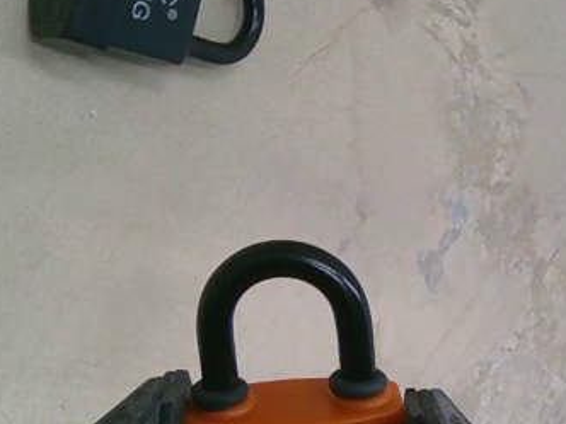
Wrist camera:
Q: Quick one: depth of the point at x=135, y=40?
A: Close to 24.5 centimeters.
Q: Quick one: depth of the point at x=353, y=166?
A: Close to 36.2 centimeters.
Q: Quick one: depth of the point at x=558, y=276?
A: Close to 54.8 centimeters.
Q: Quick one: depth of the point at x=541, y=60?
A: Close to 47.2 centimeters.
Q: Quick one: depth of the point at x=225, y=249?
A: Close to 31.5 centimeters.
Q: Quick one: depth of the point at x=144, y=344?
A: Close to 29.3 centimeters.
